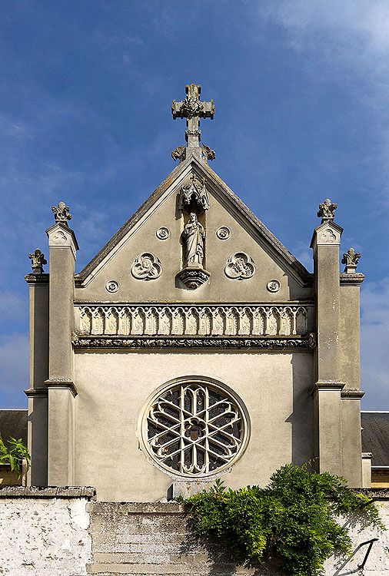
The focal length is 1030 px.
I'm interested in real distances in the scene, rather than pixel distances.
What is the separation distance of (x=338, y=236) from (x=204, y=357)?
13.4ft

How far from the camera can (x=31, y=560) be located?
1553cm

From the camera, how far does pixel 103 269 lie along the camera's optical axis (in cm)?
2384

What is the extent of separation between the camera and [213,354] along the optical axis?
23.1 meters

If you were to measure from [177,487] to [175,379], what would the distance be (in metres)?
2.92

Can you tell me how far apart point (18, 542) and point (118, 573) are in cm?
158

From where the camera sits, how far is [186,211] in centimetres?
2438

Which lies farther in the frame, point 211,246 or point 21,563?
point 211,246

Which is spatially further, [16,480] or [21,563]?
[16,480]

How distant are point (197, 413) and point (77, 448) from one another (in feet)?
9.09

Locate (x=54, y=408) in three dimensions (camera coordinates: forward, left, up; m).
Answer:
(22.16, 3.02, -2.59)

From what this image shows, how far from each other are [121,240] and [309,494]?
31.5 feet

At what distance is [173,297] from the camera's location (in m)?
23.5

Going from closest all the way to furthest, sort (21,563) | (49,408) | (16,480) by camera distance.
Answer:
1. (21,563)
2. (49,408)
3. (16,480)

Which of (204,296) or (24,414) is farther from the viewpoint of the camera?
(24,414)

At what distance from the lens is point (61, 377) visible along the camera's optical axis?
22453mm

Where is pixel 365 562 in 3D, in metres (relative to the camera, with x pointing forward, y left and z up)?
(15.62, -2.59, -4.17)

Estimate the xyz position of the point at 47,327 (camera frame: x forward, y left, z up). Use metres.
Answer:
(23.28, 3.33, -0.89)

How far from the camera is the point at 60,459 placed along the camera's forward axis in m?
21.8

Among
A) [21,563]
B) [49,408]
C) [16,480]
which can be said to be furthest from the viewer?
[16,480]

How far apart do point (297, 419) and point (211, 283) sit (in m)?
3.70

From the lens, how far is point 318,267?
76.3 ft

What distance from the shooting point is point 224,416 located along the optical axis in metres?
23.0
